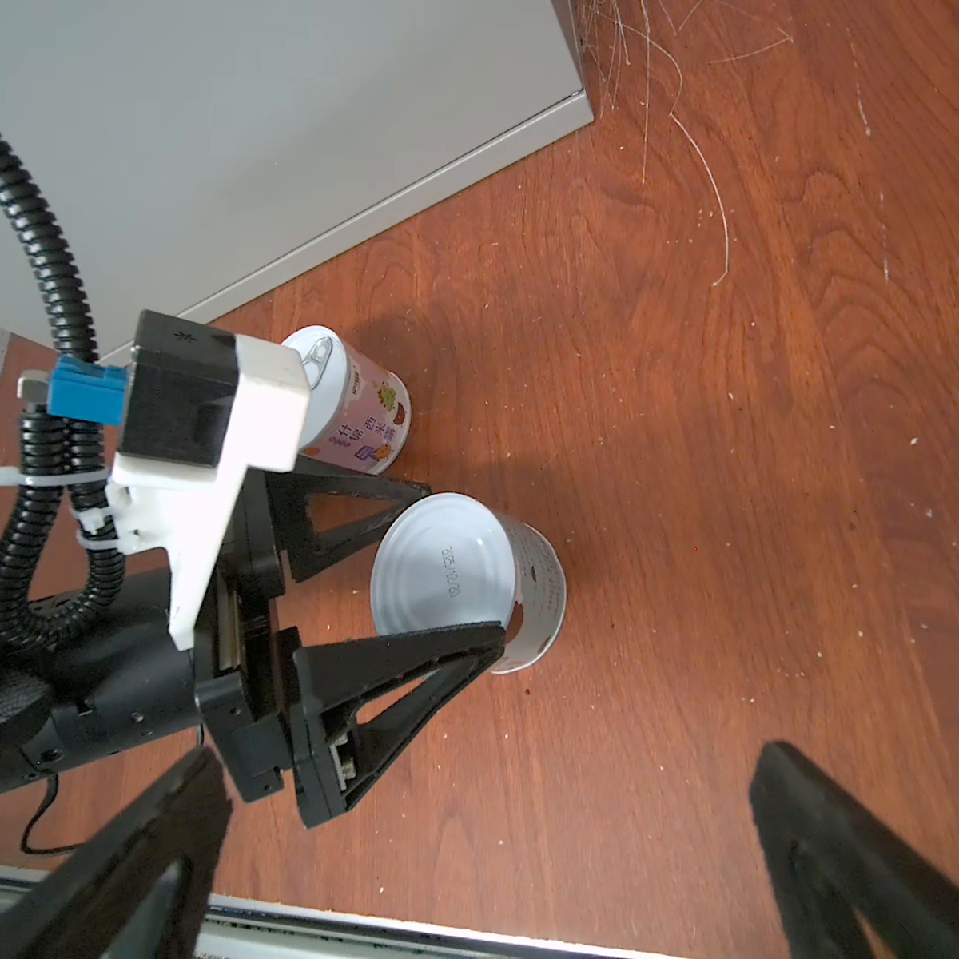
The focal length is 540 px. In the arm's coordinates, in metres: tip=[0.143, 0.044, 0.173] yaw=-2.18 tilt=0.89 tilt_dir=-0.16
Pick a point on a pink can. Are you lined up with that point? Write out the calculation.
Pink can: at (361, 407)
Where the gripper would land if it went straight down: (663, 701)
Error right in the image: about -0.148 m
Error up in the image: about 0.148 m
Image right, in the arm's axes = (cos(yaw), sin(yaw)) = (cos(-2.18), sin(-2.18)) = (-0.572, -0.820)
Image up, in the arm's axes = (-sin(yaw), cos(yaw)) = (0.820, -0.572)
Move = error right * image right + error up * image up = -0.148 * (-0.572, -0.820) + 0.148 * (0.820, -0.572) = (0.206, 0.037) m
New position = tip + move = (0.143, 0.044) + (0.206, 0.037) = (0.349, 0.081) m
Length of the move = sqrt(0.206^2 + 0.037^2) = 0.209 m
Lined up (within 0.02 m)? 0.209 >= 0.02, so no
